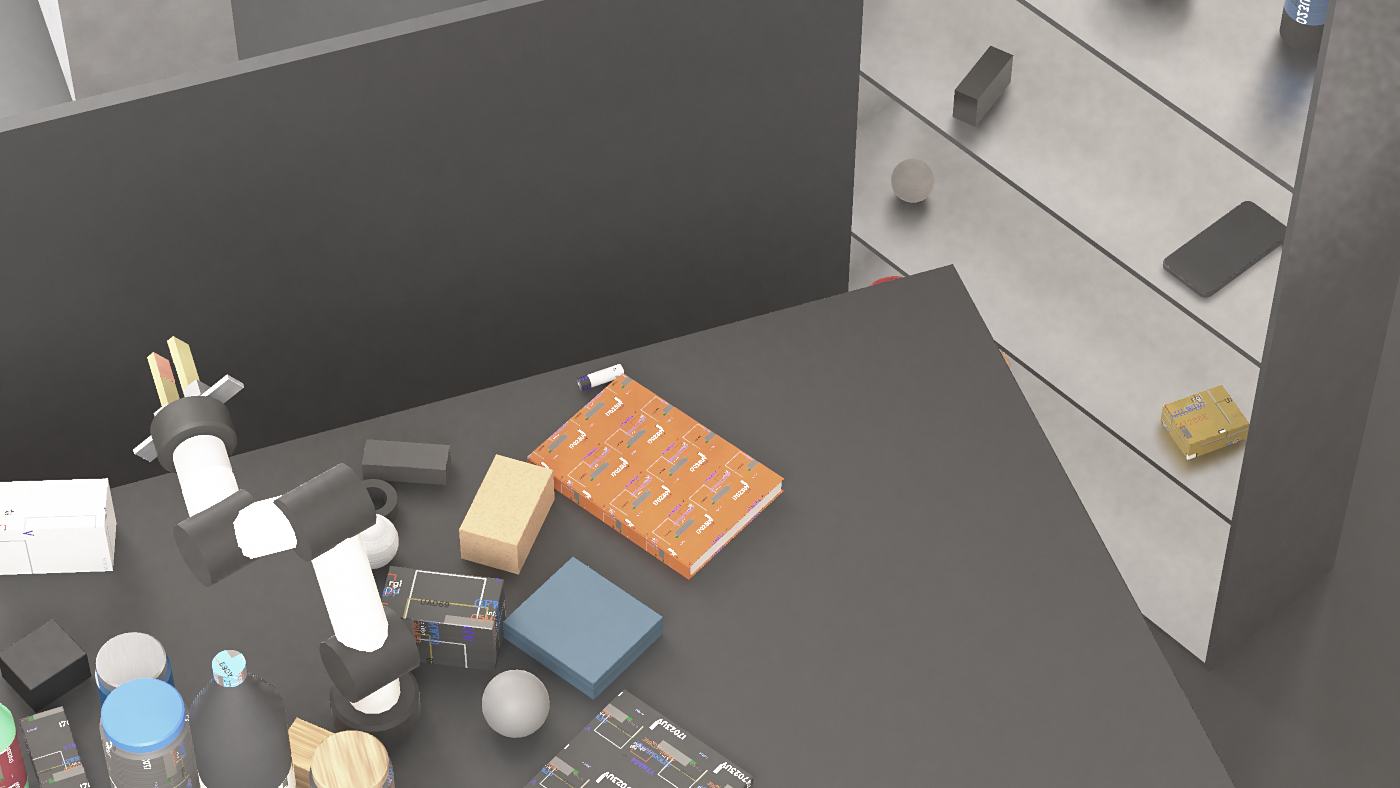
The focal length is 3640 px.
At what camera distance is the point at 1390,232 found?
13.617 ft

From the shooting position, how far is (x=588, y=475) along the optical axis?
149.01 inches

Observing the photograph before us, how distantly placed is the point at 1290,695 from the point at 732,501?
1.088 meters

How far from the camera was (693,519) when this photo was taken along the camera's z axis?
12.296 feet

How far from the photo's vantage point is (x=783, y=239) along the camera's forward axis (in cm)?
437.1

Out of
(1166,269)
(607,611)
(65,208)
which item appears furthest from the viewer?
(1166,269)

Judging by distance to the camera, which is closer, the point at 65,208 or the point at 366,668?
the point at 366,668

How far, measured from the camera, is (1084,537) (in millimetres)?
3762

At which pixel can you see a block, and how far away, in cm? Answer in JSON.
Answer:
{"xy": [406, 462], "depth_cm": 378.9}

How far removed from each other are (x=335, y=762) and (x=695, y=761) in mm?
371

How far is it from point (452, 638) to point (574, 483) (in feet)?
0.818

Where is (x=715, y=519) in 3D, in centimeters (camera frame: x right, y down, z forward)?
(1.6, 12.9, 374.8)

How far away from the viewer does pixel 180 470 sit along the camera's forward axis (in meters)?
3.506

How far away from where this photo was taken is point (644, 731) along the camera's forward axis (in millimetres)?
3588

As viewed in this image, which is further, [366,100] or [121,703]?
[366,100]

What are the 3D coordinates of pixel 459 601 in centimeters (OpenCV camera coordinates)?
(-23.9, 20.6, 361.6)

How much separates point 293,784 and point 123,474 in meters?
0.952

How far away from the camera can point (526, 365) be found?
4379 millimetres
